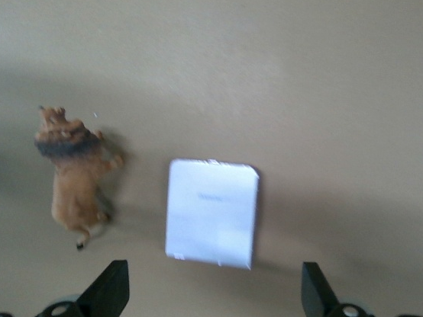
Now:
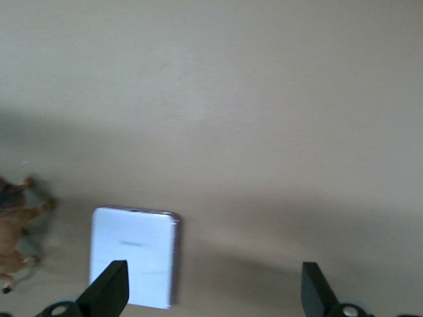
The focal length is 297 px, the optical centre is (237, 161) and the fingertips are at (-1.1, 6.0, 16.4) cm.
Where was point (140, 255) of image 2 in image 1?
[220, 210]
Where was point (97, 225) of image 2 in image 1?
[173, 179]
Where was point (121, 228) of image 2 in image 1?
[199, 181]
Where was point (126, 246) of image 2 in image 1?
[204, 201]
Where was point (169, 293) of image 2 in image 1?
[250, 252]
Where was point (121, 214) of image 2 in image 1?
[199, 166]
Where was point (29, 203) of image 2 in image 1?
[104, 155]
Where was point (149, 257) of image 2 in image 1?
[229, 212]
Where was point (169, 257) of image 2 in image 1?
[251, 213]
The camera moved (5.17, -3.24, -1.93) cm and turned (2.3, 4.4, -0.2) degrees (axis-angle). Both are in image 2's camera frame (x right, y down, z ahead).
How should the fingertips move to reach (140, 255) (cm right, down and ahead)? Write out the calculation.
Same point in image 1: (220, 210)
Lens distortion: small
Corrected for the turn = (220, 210) rotated by (-2.3, -4.4, 0.2) degrees = (197, 223)
Disparity in x = 197 - 140 = 57 px
Pixels from centre = 197 - 237 = -40 px
Depth = (focal length · move right - pixels from centre · move ahead) / disparity = (297 · 5.17 - (-40) · (-1.93)) / 57 = (1535.49 - 77.2) / 57 = 1458.29 / 57 = 25.6 cm
Right of the camera = (x - centre x) · depth / focal length = (140 - 237) · 25.6 / 297 = -8.4 cm
Down from the camera = (y - centre y) · depth / focal length = (255 - 161) · 25.6 / 297 = 8.1 cm
From the fingertips = (right, down, depth) - fingertips = (-8.4, 8.1, 25.6) - (-1.1, 6.0, 16.4) = (-7.3, 2.1, 9.2) cm
Between the fingers? no
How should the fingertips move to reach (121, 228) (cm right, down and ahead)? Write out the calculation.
Same point in image 1: (199, 181)
Lens distortion: small
Corrected for the turn = (199, 181) rotated by (-2.3, -4.4, 0.2) degrees = (175, 193)
Disparity in x = 175 - 121 = 54 px
Pixels from centre = 175 - 237 = -62 px
Depth = (focal length · move right - pixels from centre · move ahead) / disparity = (297 · 5.17 - (-62) · (-1.93)) / 54 = (1535.49 - 119.66) / 54 = 1415.83 / 54 = 26.2 cm
Right of the camera = (x - centre x) · depth / focal length = (121 - 237) · 26.2 / 297 = -10.2 cm
Down from the camera = (y - centre y) · depth / focal length = (228 - 161) · 26.2 / 297 = 5.9 cm
From the fingertips = (right, down, depth) - fingertips = (-10.2, 5.9, 26.2) - (-1.1, 6.0, 16.4) = (-9.1, -0.1, 9.8) cm
Between the fingers? no
